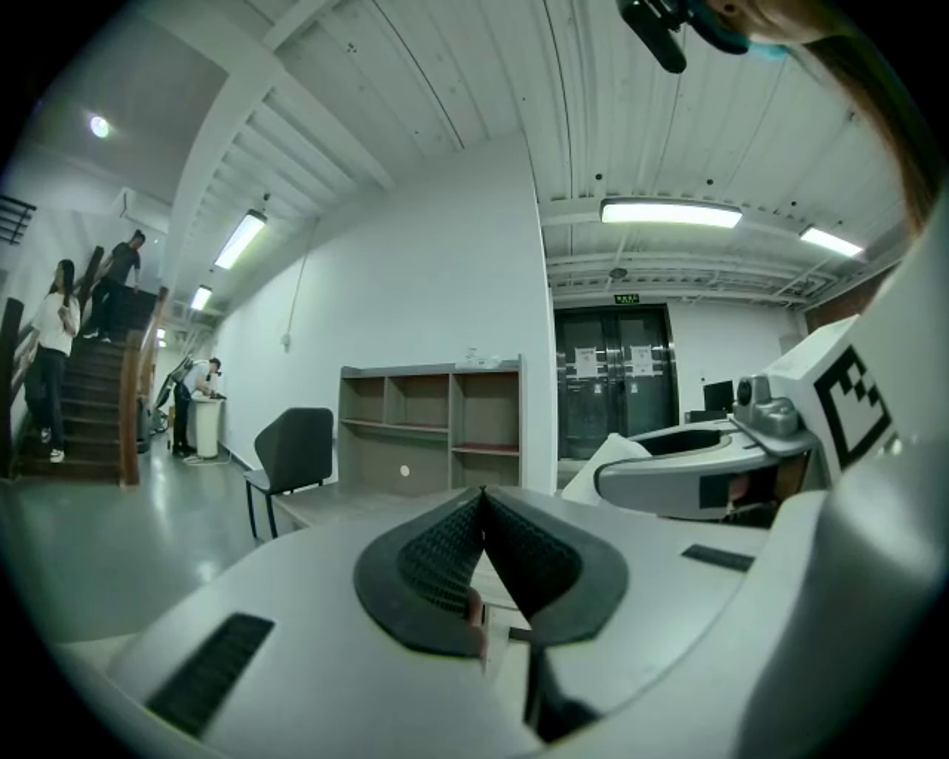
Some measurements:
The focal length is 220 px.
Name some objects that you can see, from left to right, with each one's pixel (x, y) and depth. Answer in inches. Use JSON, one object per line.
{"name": "dark grey chair", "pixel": [294, 451], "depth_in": 33.5}
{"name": "grey desktop shelf", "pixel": [405, 430], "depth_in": 38.9}
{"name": "black glass door", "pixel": [616, 366], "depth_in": 120.2}

